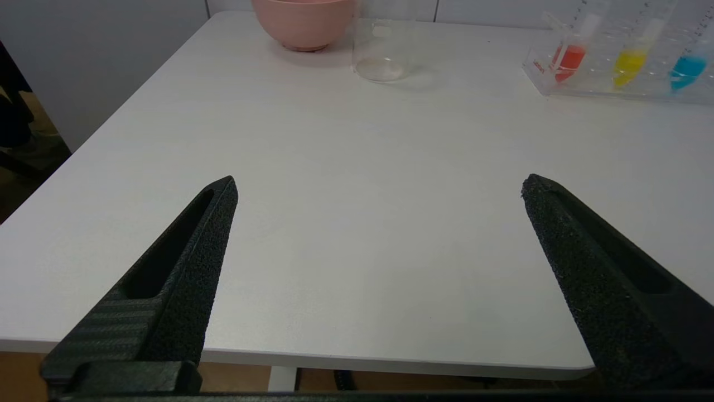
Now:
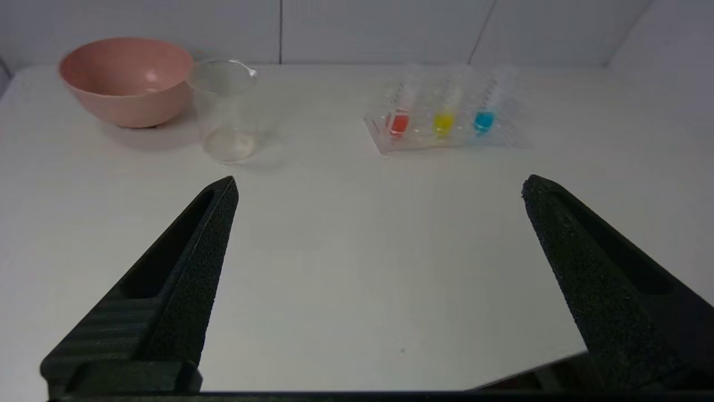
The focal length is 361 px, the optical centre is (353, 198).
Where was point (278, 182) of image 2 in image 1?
[425, 99]
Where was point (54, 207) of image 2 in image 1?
[225, 93]
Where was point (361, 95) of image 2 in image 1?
[521, 44]
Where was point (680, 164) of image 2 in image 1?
out of view
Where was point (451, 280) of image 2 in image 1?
[640, 212]
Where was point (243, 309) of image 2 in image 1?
[379, 190]
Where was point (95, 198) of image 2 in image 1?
[257, 91]
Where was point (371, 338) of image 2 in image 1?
[527, 245]
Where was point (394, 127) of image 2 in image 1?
[563, 62]
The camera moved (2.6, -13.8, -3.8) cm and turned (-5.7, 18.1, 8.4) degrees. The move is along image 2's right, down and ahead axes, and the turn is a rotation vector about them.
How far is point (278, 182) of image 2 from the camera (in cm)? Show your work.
In image 1: (425, 99)
Lens distortion: small
Corrected for the turn = (425, 99) rotated by (5.7, -18.1, -8.4) degrees = (292, 58)
Disparity in y = 58 − 182 = -124 px
Pixels from centre = 58 − 198 = -140 px
Depth = (focal length × move down − pixels from centre × move ahead) / disparity = (361 × (-13.8) − (-140) × (-3.8)) / (-124) = (-4981.8 − 532) / (-124) = -5513.8 / (-124) = 44.5 cm
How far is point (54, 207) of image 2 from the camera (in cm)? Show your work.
In image 1: (225, 93)
Lens distortion: small
Corrected for the turn = (225, 93) rotated by (5.7, -18.1, -8.4) degrees = (45, 61)
Disparity in y = 61 − 207 = -146 px
Pixels from centre = 61 − 198 = -137 px
Depth = (focal length × move down − pixels from centre × move ahead) / disparity = (361 × (-13.8) − (-137) × (-3.8)) / (-146) = (-4981.8 − 520.6) / (-146) = -5502.4 / (-146) = 37.7 cm
